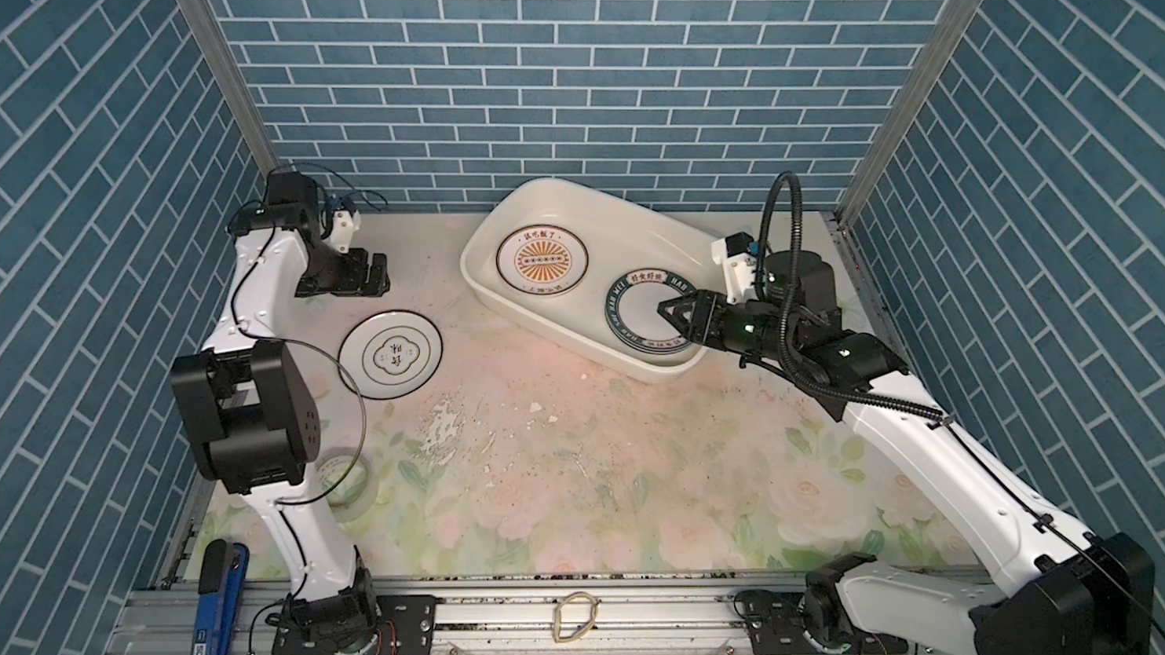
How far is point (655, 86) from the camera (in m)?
1.032
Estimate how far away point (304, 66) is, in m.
1.003
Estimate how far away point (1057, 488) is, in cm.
75.8
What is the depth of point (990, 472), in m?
0.460
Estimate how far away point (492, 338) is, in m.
1.040
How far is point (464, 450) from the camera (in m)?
0.909
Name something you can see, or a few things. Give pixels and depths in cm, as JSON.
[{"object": "orange sunburst plate", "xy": [537, 260], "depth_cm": 113.7}, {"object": "aluminium base rail", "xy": [149, 633], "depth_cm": 75.8}, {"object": "beige rubber band loop", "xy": [558, 635], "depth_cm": 73.8}]
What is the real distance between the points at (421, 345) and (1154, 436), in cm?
97.5
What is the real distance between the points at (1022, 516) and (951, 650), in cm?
17.3
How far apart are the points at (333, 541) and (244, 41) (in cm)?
80.1
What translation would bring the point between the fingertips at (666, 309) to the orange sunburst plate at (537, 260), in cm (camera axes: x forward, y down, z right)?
35.3, -7.1, -18.2
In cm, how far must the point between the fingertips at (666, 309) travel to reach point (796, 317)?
21.9
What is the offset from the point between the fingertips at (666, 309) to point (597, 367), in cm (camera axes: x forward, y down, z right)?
21.4, 11.6, -7.5
